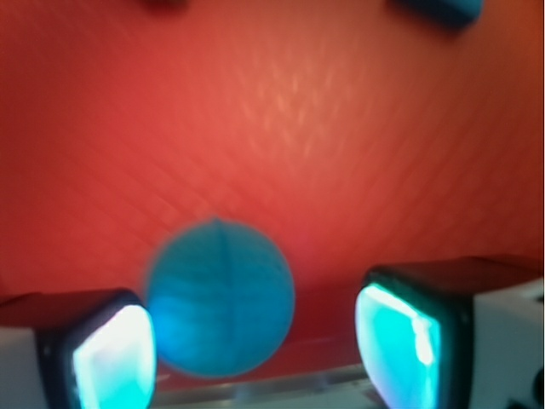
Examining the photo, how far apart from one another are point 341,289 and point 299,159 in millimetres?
48

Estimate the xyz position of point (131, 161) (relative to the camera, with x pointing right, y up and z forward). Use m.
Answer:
(-0.046, 0.017, 0.100)

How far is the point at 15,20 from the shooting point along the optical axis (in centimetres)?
10.0

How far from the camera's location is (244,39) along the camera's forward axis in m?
0.097

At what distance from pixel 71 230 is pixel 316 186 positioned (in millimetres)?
91

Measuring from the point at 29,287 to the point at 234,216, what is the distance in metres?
0.084

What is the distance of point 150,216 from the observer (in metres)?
0.100

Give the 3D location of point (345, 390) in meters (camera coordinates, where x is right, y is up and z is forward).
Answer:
(0.032, -0.067, 0.100)

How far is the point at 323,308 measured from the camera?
98 millimetres

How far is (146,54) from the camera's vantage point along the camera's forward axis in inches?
3.87

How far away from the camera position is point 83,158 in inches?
3.95

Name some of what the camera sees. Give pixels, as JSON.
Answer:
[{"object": "ball", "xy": [222, 298]}]

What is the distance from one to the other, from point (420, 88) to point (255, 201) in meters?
0.071

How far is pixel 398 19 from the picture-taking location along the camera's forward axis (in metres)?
0.095

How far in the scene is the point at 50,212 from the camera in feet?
0.331
